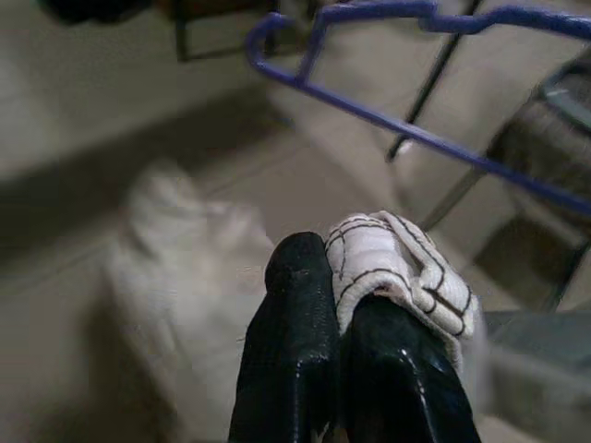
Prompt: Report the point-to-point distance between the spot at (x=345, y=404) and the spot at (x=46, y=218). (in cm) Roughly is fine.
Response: It comes to 97 cm.

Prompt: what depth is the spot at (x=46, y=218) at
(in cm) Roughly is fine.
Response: The spot at (x=46, y=218) sits about 85 cm away.

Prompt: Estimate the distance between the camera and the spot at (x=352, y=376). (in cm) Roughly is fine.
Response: 6 cm, roughly.

